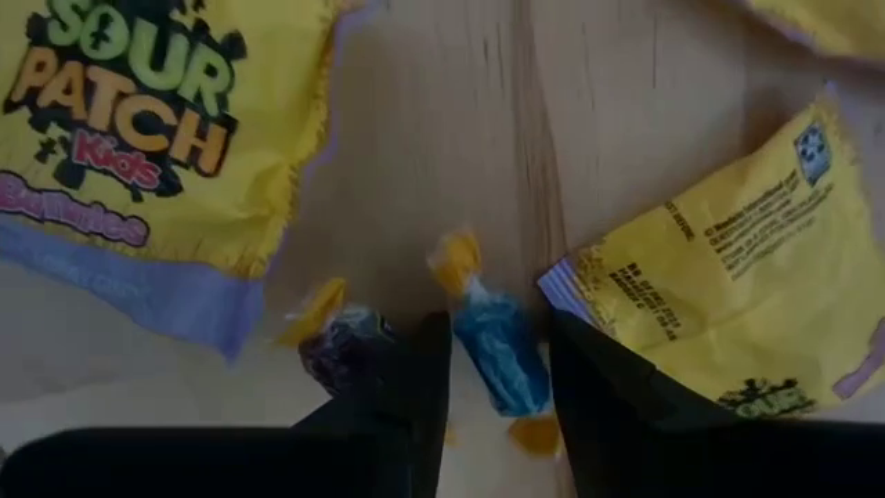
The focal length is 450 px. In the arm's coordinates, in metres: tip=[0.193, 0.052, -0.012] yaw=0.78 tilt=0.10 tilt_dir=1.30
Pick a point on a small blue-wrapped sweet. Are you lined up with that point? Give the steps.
Small blue-wrapped sweet: pixel (492, 345)
Going straight down, the gripper lands at: (489, 327)
Gap right in the picture ≈ 0.000 m
Gap up in the picture ≈ -0.001 m
Picture right, in the arm's axes = (cos(yaw), sin(yaw)) = (cos(0.78), sin(0.78)) = (0.711, 0.703)
Picture up, in the arm's axes = (-sin(yaw), cos(yaw)) = (-0.703, 0.711)
Move = gap right * picture right + gap up * picture up = 0.000 * (0.711, 0.703) + (-0.001) * (-0.703, 0.711) = (0.001, -0.001) m
Goal = tip + move = (0.193, 0.052) + (0.001, -0.001) = (0.194, 0.051) m
Length of the move = sqrt(0.001^2 + (-0.001)^2) = 0.001 m
Lined up (within 0.02 m)? 0.001 < 0.02, so yes
